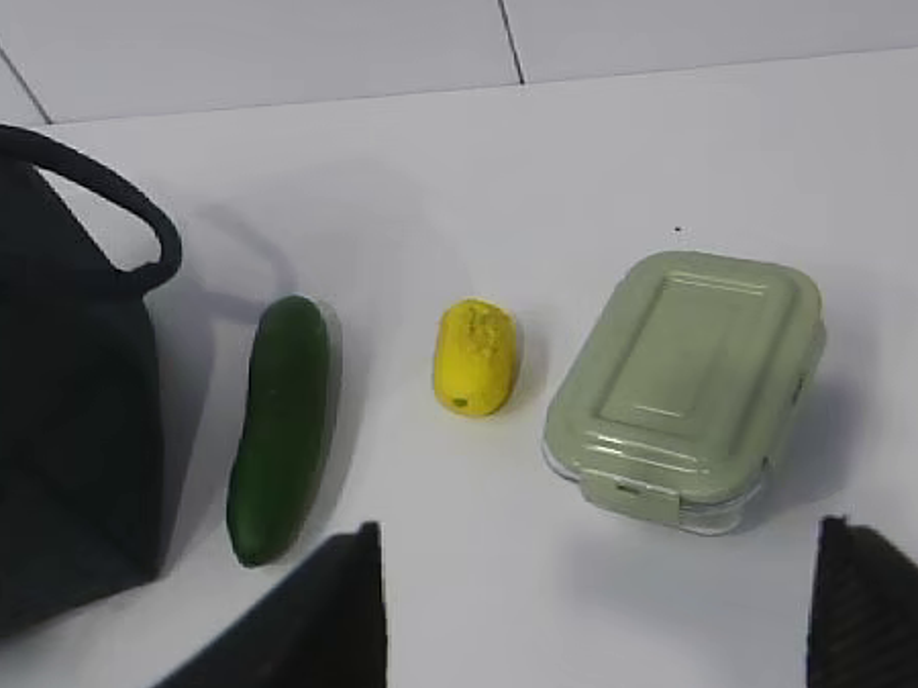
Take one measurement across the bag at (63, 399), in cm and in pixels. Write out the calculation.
Actual size ≈ 22.0 cm
Endpoints: (63, 148), (63, 611)
Apparent size = 611 - 148 = 463 px
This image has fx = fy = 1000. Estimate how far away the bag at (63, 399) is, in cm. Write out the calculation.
Depth = focal length * actual size / apparent size = 1000 * 22.0 / 463 = 47.5 cm
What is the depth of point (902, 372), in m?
0.496
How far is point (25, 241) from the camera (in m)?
0.435
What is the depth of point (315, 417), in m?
0.522
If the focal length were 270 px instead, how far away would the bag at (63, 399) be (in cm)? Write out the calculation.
Depth = focal length * actual size / apparent size = 270 * 22.0 / 463 = 12.8 cm
